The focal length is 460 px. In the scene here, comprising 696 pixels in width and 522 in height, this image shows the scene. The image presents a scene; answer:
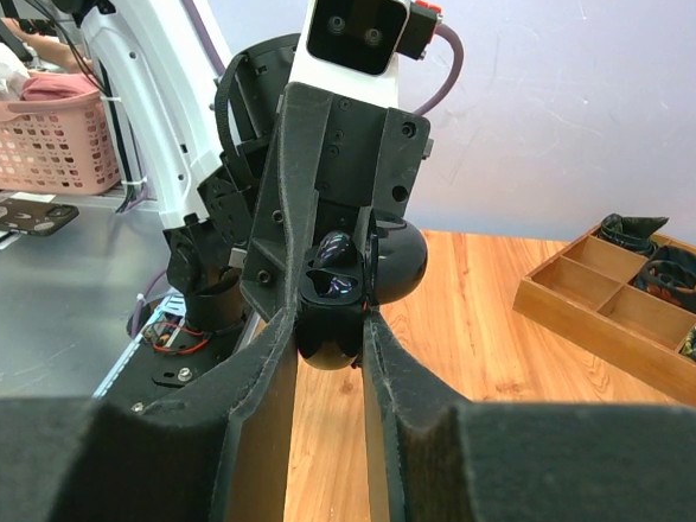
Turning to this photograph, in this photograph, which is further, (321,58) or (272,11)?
(272,11)

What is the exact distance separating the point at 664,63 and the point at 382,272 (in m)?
0.687

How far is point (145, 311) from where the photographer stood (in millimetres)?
556

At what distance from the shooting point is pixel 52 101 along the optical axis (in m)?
0.701

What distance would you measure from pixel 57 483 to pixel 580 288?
0.645 meters

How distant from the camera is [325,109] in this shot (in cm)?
20.3

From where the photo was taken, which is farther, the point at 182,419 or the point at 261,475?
the point at 261,475

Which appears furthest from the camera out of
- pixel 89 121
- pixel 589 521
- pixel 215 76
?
pixel 89 121

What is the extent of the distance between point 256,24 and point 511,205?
1.544ft

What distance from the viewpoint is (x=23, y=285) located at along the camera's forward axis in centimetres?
58.4

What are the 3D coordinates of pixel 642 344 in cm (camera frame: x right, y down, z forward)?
(30.7, 8.7, 47.5)

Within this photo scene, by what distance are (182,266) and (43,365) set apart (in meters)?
0.189

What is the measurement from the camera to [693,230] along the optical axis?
727 mm

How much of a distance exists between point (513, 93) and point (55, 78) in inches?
28.77

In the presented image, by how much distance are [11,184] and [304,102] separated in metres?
0.815

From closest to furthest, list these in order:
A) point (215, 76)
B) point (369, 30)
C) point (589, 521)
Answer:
point (589, 521), point (369, 30), point (215, 76)

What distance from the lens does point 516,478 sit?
0.031 meters

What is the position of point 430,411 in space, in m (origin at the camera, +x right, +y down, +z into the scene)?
(0.013, 0.023, 0.072)

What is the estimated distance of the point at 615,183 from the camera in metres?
0.701

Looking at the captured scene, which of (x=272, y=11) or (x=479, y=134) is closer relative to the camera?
(x=272, y=11)

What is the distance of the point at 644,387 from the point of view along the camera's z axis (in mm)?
482

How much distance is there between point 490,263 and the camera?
26.45 inches

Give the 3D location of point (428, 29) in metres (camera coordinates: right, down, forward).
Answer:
(0.038, -0.110, 0.218)
